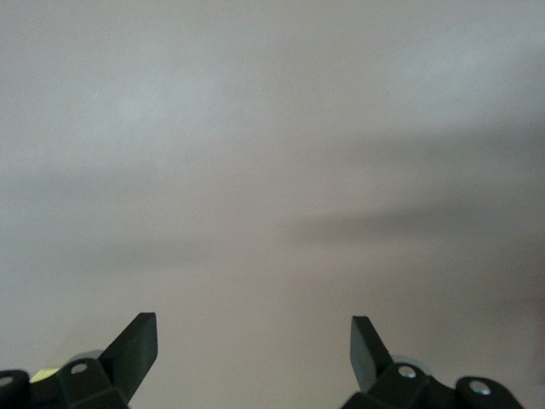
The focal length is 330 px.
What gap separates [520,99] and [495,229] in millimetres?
143

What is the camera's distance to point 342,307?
16.23 inches

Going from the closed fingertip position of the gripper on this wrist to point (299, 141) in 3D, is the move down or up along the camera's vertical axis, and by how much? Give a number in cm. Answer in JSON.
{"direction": "up", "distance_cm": 13.5}

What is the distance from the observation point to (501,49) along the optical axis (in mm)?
331

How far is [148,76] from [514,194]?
426 millimetres

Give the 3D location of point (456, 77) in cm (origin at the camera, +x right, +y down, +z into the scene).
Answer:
(18.8, -13.6, 33.9)

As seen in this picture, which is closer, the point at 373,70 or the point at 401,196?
the point at 373,70

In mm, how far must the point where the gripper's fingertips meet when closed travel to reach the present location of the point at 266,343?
292

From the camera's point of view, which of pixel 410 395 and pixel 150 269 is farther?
pixel 150 269

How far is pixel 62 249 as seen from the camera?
414mm

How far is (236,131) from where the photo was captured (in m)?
0.366

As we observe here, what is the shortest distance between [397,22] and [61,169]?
1.331 ft

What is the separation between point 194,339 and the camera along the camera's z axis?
437mm

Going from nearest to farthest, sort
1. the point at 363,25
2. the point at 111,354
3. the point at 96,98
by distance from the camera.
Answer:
the point at 111,354
the point at 363,25
the point at 96,98

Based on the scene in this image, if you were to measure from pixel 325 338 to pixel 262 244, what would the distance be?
0.150 m

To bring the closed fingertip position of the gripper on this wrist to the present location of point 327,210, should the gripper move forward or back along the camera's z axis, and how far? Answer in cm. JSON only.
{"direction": "forward", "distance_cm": 21.8}

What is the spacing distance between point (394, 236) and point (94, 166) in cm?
36.2

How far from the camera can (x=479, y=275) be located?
0.392 meters

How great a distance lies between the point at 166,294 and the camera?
1.384 feet

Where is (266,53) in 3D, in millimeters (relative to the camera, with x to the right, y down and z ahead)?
(-9, -162, 344)

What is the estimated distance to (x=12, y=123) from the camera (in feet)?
1.238

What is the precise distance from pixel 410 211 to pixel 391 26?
0.645 ft

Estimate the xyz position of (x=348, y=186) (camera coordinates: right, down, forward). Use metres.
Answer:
(0.083, -0.025, 0.374)

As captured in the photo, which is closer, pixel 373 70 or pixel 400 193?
pixel 373 70

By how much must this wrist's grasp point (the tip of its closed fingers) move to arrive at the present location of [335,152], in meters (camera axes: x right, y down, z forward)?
(0.078, -0.123, 0.202)

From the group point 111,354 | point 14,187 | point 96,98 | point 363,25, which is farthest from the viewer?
point 14,187

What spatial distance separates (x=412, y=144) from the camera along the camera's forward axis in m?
0.359
